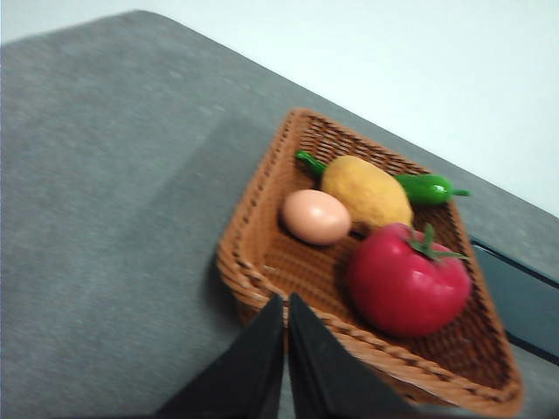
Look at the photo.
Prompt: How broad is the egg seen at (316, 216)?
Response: 0.043 m

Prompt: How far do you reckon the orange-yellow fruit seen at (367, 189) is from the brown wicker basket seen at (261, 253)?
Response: 0.115 m

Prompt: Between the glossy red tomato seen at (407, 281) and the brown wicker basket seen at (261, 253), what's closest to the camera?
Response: the glossy red tomato

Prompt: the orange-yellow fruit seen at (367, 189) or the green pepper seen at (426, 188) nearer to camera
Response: the orange-yellow fruit

